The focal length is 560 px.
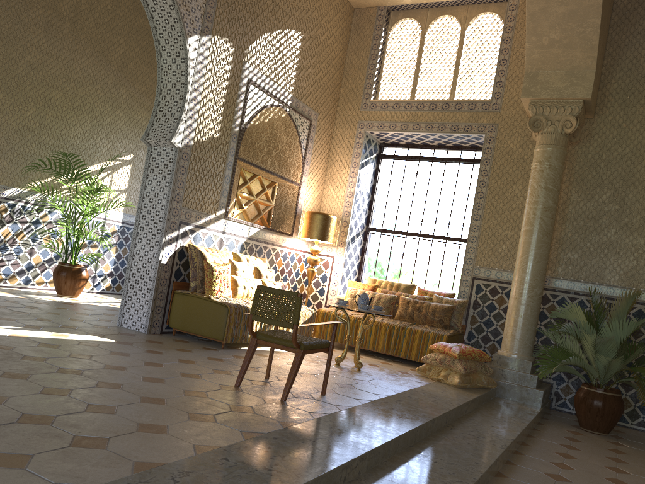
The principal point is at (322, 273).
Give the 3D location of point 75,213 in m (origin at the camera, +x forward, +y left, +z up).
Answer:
(12.37, 5.48, 1.33)

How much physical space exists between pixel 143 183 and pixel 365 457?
6.51 metres

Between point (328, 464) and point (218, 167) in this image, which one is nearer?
point (328, 464)

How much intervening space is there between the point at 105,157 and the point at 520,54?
32.8 ft

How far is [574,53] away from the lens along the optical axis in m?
9.92

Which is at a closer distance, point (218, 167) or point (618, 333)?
point (618, 333)

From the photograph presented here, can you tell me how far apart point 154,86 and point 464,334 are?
34.0ft

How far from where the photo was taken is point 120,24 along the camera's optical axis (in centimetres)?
1381

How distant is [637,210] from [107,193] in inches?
463

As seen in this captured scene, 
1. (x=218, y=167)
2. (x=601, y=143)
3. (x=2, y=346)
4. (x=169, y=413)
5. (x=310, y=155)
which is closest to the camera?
(x=169, y=413)

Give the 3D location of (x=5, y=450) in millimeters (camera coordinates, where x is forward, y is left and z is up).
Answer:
(3538, 2012, -1127)

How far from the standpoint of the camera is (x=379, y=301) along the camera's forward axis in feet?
38.8

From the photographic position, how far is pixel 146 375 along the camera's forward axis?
623 centimetres

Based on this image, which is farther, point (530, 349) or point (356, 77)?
point (356, 77)

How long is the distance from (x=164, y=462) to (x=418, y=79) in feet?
37.2

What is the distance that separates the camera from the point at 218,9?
9513mm

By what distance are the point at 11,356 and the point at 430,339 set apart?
7.15 m

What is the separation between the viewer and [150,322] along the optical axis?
30.0 ft

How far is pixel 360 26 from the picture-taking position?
1347 cm

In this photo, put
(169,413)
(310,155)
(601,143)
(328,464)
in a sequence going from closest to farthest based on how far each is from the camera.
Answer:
(328,464) → (169,413) → (601,143) → (310,155)

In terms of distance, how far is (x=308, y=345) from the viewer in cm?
639

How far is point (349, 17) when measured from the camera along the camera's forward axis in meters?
13.5

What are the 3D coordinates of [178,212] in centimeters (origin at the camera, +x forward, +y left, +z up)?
(939, 242, 102)
